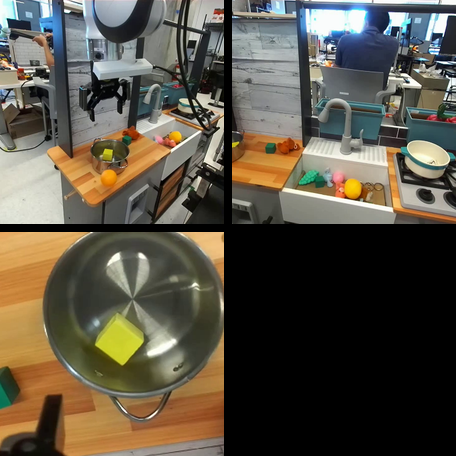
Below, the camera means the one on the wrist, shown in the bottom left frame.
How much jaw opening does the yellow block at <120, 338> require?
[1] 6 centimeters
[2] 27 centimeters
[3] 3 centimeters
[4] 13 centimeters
[3]
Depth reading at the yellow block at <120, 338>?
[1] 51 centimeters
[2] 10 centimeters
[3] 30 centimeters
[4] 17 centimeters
[3]
